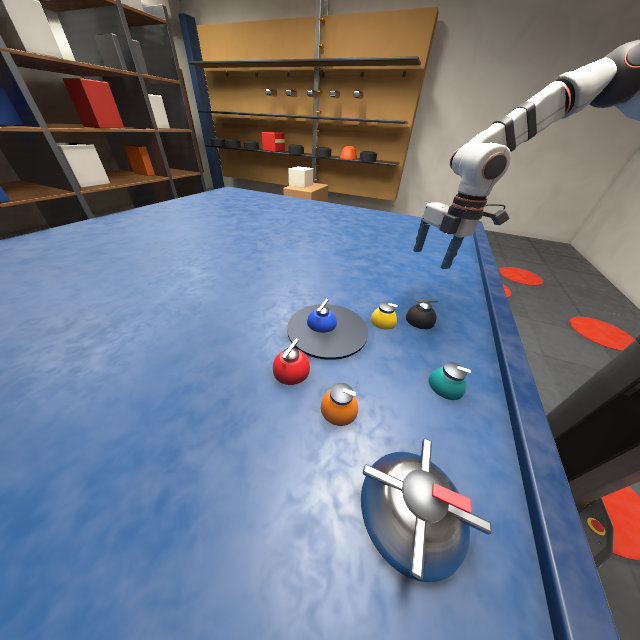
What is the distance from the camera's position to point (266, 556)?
0.286m

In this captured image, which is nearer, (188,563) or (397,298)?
(188,563)

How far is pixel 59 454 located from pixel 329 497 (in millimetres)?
403

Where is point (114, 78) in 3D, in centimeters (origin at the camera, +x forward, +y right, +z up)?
(299.2, -253.7, 298.1)

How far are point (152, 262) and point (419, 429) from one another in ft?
3.101

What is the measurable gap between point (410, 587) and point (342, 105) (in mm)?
5070

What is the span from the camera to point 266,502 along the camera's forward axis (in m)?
0.326

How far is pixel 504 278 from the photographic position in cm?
280.4

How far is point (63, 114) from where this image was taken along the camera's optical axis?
3.273 metres

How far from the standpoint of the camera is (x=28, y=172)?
2775mm

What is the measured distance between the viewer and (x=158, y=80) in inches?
121.62

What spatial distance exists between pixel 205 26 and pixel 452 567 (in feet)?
21.372

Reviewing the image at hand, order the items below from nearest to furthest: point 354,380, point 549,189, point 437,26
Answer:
point 354,380 → point 437,26 → point 549,189

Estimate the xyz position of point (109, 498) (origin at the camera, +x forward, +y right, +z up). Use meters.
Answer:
(0.321, -0.279, -0.237)

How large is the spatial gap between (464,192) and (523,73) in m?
4.539

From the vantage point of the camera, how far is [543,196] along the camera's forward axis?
3.673 metres

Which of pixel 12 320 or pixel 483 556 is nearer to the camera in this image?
pixel 483 556

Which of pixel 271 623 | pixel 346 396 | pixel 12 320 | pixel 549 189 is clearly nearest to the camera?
pixel 271 623

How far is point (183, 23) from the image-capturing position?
4054mm

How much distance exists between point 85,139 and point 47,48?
162.4cm

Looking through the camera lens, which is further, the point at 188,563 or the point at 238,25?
the point at 238,25

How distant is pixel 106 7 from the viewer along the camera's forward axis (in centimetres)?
258.1

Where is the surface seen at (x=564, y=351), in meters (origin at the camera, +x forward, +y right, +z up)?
(1.885, 1.901, -0.245)
